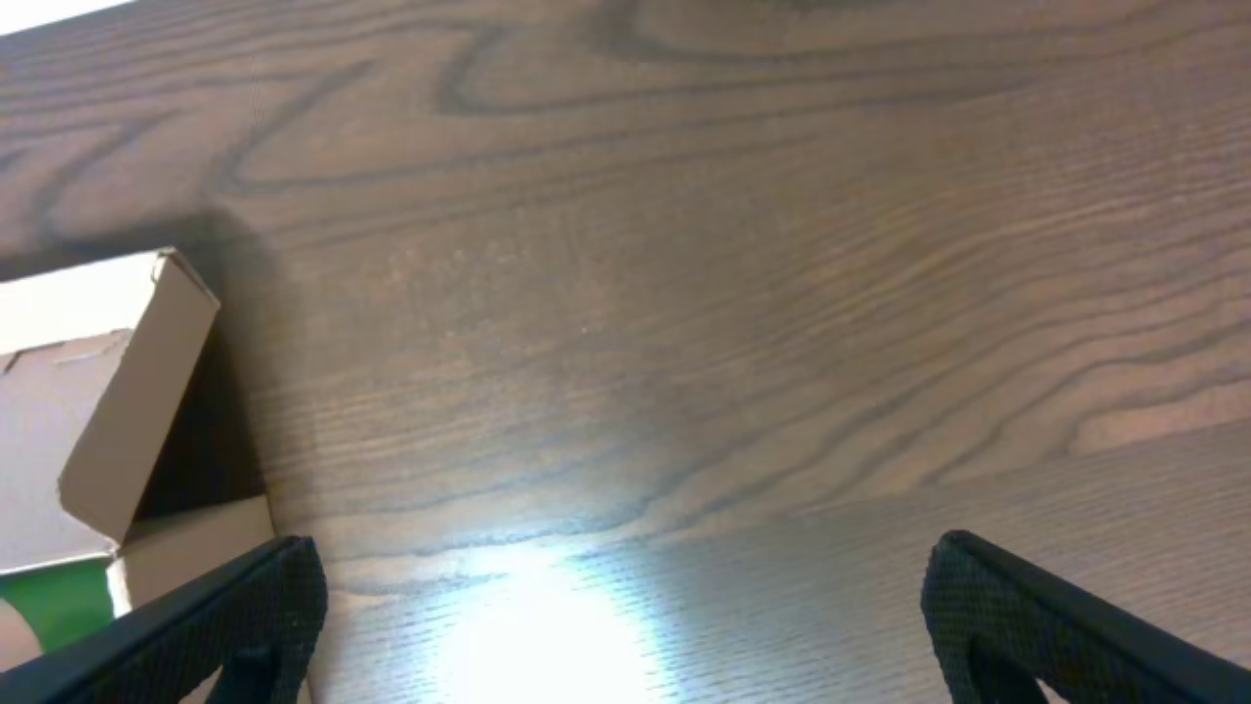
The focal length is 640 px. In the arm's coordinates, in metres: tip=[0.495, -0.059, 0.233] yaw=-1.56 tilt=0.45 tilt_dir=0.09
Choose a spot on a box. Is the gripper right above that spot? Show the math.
Box: pixel (106, 321)
Going straight down, the gripper lands at: (640, 423)
Offset right in the image ≈ -0.268 m
Offset up in the image ≈ 0.052 m
Image right, in the arm's axes = (cos(yaw), sin(yaw)) = (cos(-1.56), sin(-1.56)) = (0.011, -1.000)
Image up, in the arm's axes = (-sin(yaw), cos(yaw)) = (1.000, 0.011)
Move = offset right · image right + offset up · image up = -0.268 · (0.011, -1.000) + 0.052 · (1.000, 0.011) = (0.049, 0.269) m
Target = tip + move = (0.495, -0.059) + (0.049, 0.269) = (0.544, 0.210) m
Length of the move = √(0.049² + 0.269²) = 0.273 m
Lined up (within 0.02 m)? 0.273 ≥ 0.02, so no
